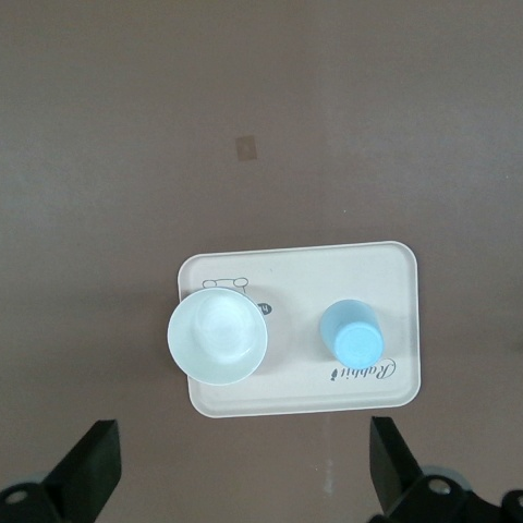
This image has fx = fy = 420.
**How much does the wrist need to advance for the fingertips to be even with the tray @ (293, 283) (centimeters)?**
Still 38.5 cm.

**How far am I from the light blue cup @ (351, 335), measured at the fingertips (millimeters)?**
316 mm, roughly.

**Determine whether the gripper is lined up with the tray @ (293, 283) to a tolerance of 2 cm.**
no

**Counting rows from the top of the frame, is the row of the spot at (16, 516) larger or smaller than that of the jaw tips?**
The row number is larger for the spot at (16, 516).

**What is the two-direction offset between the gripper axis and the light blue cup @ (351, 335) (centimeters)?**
Move the gripper 9.5 cm right and 4.0 cm down.

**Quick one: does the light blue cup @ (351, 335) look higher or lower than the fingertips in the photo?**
In the photo, the light blue cup @ (351, 335) appears higher than the fingertips.

